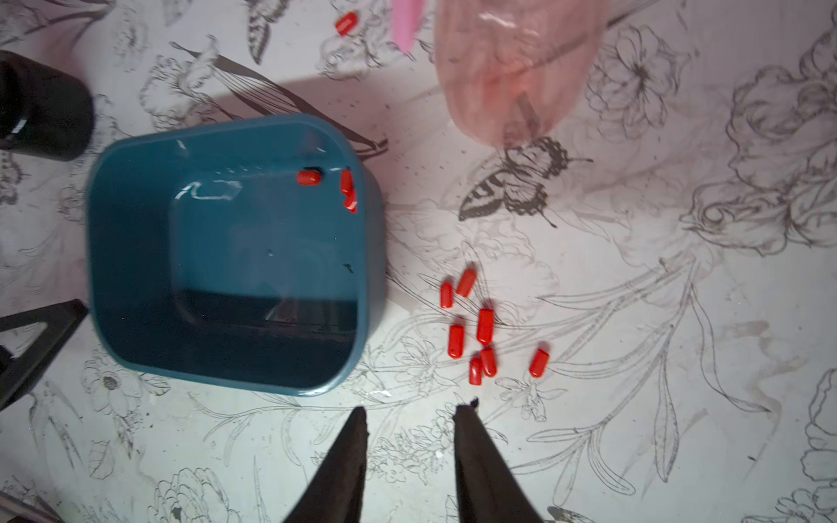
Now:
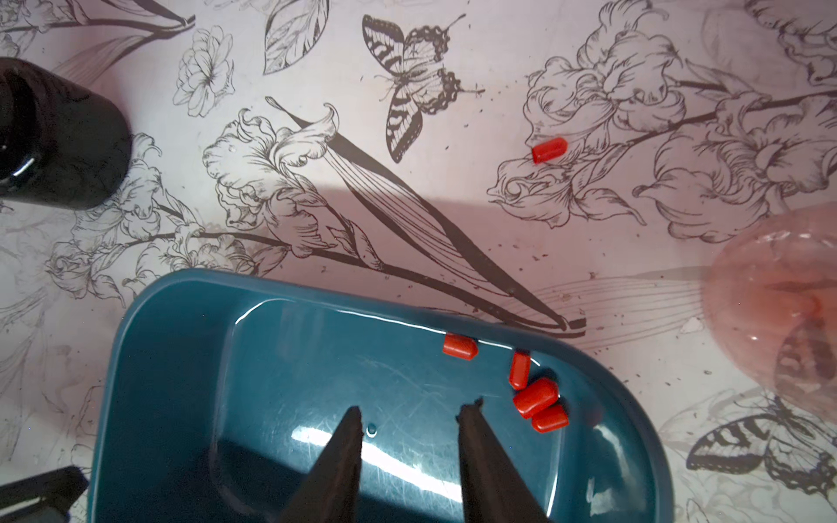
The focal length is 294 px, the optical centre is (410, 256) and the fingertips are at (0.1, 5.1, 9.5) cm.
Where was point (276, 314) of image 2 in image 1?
[202, 196]
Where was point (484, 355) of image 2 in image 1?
[326, 180]
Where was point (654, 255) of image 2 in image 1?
[423, 80]
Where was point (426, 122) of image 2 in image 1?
[272, 29]
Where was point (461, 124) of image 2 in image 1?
[294, 24]
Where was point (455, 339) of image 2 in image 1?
[305, 172]
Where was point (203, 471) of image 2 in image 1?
[170, 304]
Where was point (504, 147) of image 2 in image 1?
[322, 32]
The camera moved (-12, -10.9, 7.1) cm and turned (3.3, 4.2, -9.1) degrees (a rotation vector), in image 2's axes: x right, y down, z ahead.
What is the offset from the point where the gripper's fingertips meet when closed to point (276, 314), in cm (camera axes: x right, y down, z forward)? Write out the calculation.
Same point in image 1: (202, 196)
Lens distortion: small
With the camera's turn undone = (202, 196) rotated by (-3.3, -4.2, 9.1) degrees = (183, 175)
Disparity in y = 175 - 314 = -139 px
Pixels from centre = 175 - 256 = -81 px
Depth = (focal length * move down - pixels from centre * move ahead) / disparity = (294 * (-10.9) - (-81) * 7.1) / (-139) = (-3204.6 - (-575.1)) / (-139) = -2629.5 / (-139) = 18.9 cm
Right of the camera ≈ -8.6 cm
Down from the camera ≈ 3.5 cm
Offset = (right, down, depth) - fingertips = (-8.6, 3.5, 18.9) - (0.1, 5.1, 9.5) = (-8.7, -1.6, 9.4) cm
Between the fingers? no
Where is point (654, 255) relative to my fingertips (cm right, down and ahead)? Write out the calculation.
Same point in image 1: (423, 80)
Lens distortion: small
With the camera's turn undone = (423, 80) rotated by (-3.3, -4.2, 9.1) degrees = (427, 105)
Disparity in x = 427 - 654 = -227 px
Pixels from centre = 427 - 410 = 17 px
Depth = (focal length * move right - pixels from centre * move ahead) / disparity = (294 * (-12) - 17 * 7.1) / (-227) = (-3528 - 120.7) / (-227) = -3648.7 / (-227) = 16.1 cm
Right of the camera = (x - centre x) * depth / focal length = (654 - 410) * 16.1 / 294 = 13.4 cm
Down from the camera = (y - centre y) * depth / focal length = (255 - 256) * 16.1 / 294 = -0.1 cm
Offset = (right, down, depth) - fingertips = (13.4, -0.1, 16.1) - (0.1, 5.1, 9.5) = (13.3, -5.2, 6.6) cm
Between the fingers? no
